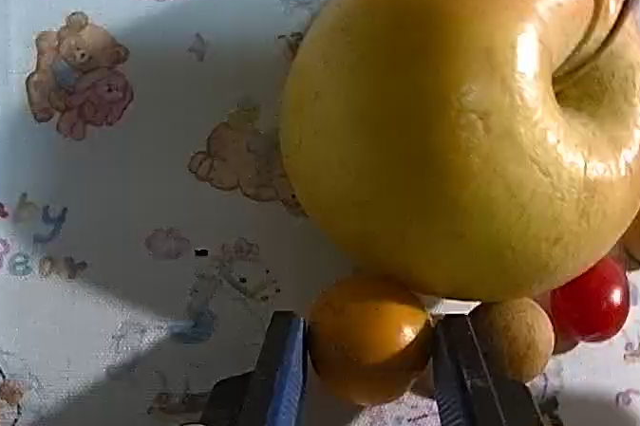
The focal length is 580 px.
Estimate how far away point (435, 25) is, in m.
0.099
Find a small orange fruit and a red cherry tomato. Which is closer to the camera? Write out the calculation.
Small orange fruit: pixel (367, 326), depth ≈ 11.5 cm
Red cherry tomato: pixel (590, 305), depth ≈ 14.4 cm
Compare the depths: 11.5 < 14.4
Closer to the camera: small orange fruit
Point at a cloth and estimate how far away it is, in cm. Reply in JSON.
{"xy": [14, 207], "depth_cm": 13.2}
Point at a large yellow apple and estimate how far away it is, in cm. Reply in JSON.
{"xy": [473, 113], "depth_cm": 9.8}
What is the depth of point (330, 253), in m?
0.153
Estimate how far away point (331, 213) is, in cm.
12.0
